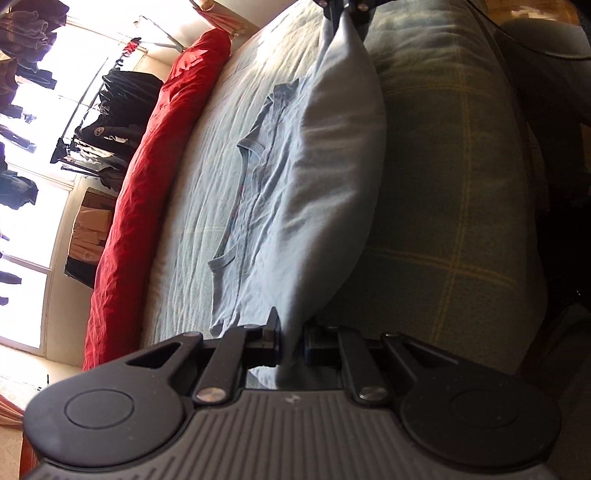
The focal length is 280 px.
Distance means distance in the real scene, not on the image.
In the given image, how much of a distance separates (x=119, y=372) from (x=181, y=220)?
599 millimetres

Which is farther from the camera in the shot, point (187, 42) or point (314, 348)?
point (187, 42)

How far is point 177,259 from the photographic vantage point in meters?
0.565

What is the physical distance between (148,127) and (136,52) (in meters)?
2.073

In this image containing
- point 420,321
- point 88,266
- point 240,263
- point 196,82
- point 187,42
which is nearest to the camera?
point 420,321

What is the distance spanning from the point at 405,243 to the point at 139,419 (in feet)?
0.598

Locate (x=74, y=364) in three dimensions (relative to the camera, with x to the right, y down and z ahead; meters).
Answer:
(-2.051, 1.085, 1.799)

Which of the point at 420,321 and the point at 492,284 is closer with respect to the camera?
the point at 492,284

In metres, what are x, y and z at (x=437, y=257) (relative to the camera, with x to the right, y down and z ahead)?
(0.095, 0.006, 0.162)

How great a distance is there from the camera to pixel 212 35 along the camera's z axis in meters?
0.833

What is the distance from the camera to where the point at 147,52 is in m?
2.043

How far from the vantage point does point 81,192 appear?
74.21 inches

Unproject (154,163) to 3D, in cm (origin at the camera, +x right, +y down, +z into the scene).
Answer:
(-42.0, -26.1, 73.4)

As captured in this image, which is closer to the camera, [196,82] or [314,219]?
[314,219]

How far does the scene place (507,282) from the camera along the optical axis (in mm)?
131

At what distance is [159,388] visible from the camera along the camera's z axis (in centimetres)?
5.7

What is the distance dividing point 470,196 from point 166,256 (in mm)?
654

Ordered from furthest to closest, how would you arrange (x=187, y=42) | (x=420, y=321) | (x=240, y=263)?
(x=187, y=42)
(x=240, y=263)
(x=420, y=321)

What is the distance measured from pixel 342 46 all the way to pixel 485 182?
0.134 m

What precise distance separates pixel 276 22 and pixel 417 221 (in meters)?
0.783

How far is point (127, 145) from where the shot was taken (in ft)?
4.391

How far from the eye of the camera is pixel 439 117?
183mm

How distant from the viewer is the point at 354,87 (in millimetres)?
139
